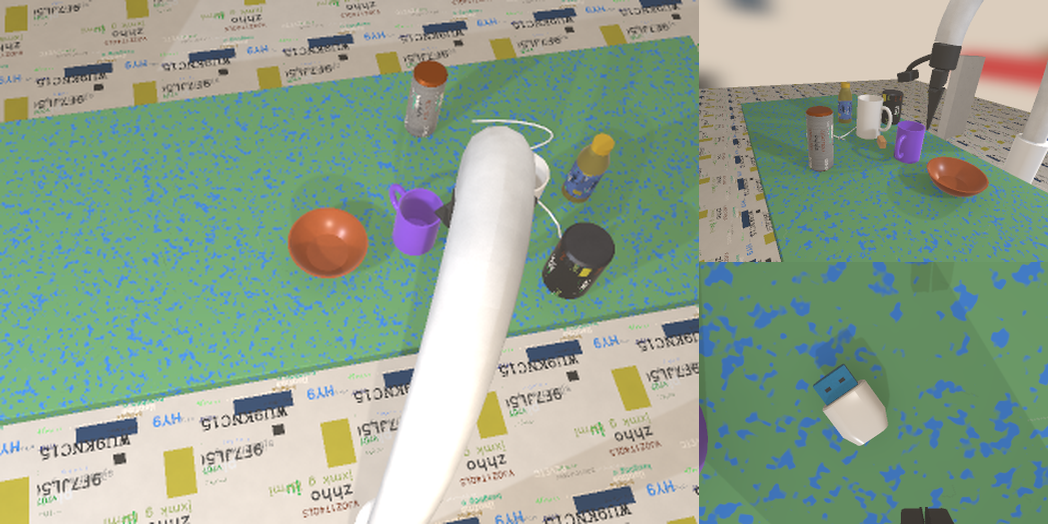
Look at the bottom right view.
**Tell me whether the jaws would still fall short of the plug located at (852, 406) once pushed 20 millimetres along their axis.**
Yes.

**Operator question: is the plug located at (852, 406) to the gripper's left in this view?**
Yes.

